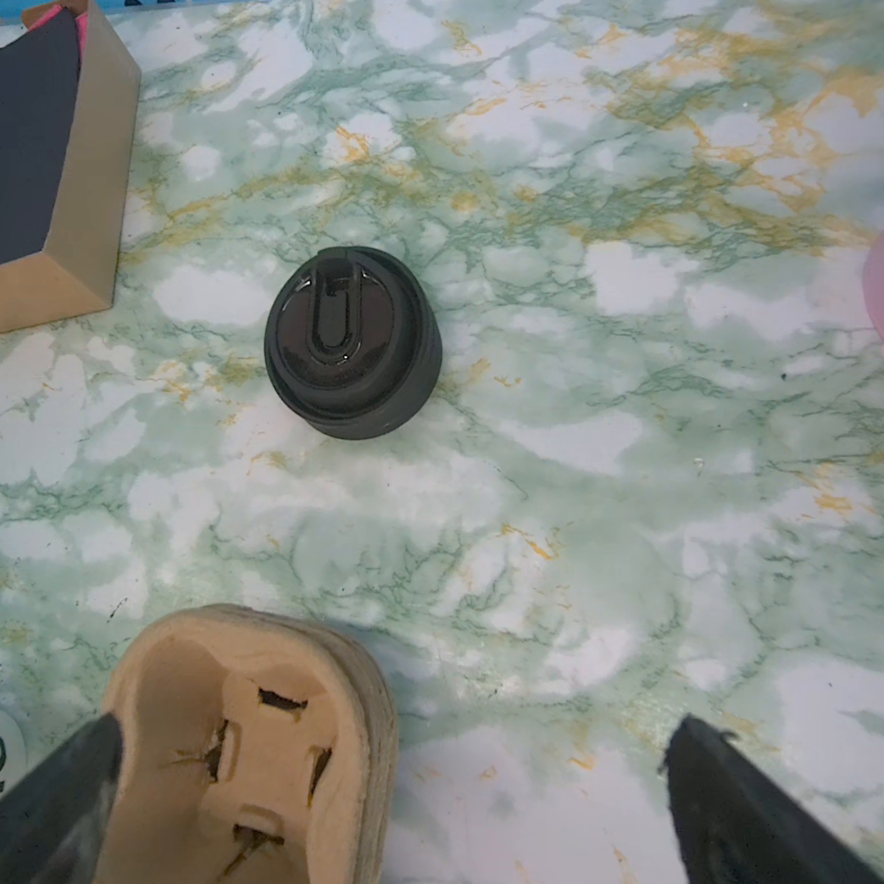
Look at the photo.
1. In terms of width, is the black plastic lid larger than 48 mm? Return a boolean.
True
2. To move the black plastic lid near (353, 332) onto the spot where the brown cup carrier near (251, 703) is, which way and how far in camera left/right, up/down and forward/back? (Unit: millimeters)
40 mm left; 148 mm down; 45 mm back.
